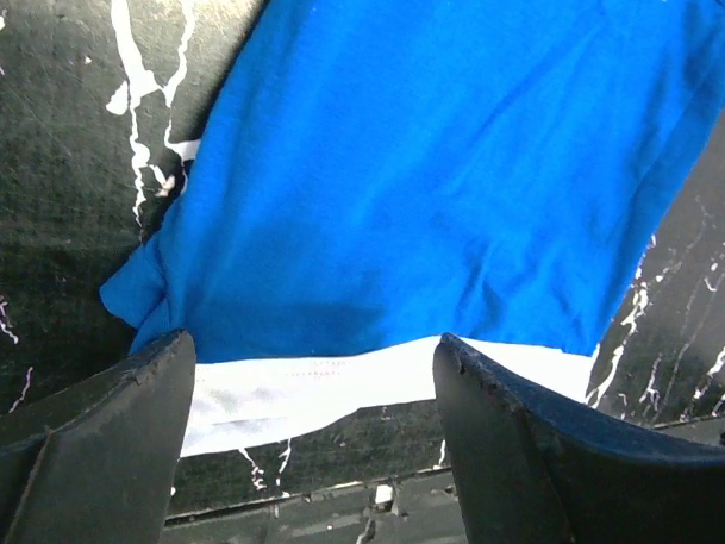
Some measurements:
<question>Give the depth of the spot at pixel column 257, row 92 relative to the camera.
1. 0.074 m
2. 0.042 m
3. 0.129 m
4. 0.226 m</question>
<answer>3.</answer>
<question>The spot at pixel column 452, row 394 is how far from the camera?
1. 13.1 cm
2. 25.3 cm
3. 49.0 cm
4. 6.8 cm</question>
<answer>1.</answer>
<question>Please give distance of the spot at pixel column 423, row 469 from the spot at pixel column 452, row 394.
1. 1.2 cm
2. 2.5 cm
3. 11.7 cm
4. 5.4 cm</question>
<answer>3.</answer>
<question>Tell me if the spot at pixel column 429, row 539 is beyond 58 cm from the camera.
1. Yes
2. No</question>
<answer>2.</answer>
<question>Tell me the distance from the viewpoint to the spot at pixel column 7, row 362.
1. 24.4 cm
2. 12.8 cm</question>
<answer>2.</answer>
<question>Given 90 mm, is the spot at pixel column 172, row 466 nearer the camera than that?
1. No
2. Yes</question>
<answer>1.</answer>
